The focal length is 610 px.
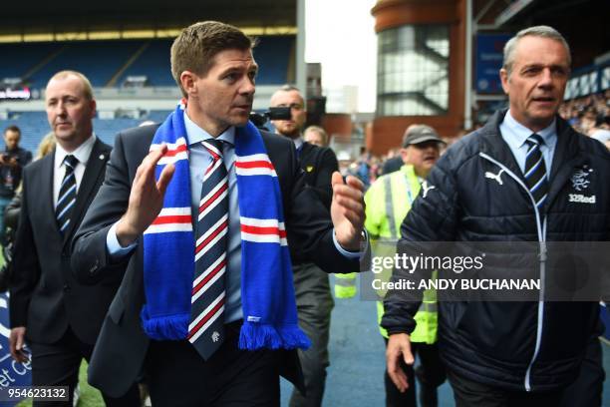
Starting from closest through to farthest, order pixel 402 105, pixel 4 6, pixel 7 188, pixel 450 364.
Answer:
pixel 450 364 → pixel 7 188 → pixel 4 6 → pixel 402 105

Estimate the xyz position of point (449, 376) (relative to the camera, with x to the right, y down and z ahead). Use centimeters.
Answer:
(58, 69, 243)

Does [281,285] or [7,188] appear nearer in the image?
[281,285]

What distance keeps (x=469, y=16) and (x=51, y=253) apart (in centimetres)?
1979

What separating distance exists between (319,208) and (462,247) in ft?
1.93

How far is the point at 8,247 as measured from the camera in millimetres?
4824

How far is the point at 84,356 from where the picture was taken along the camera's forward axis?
9.64ft

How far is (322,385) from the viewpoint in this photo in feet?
12.1

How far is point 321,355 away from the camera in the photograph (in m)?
3.71

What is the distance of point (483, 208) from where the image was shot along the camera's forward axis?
7.44 feet

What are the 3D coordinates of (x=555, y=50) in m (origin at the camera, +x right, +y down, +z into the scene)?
(0.94, -0.58, 2.28)

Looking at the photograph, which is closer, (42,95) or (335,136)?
(42,95)

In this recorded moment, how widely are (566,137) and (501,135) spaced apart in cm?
24

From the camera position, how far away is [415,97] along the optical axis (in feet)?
127

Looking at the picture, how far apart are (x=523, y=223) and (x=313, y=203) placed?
2.52 ft

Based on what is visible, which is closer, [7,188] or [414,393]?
[414,393]

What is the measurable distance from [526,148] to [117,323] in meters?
1.63

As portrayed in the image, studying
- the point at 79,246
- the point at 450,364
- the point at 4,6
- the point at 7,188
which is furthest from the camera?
the point at 4,6

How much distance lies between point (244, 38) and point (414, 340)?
218cm

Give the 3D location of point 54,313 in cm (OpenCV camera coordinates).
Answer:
(-119, 52, 288)

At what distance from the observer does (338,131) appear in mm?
55344

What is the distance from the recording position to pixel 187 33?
2057 mm

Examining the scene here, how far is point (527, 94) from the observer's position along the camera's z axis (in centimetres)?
230
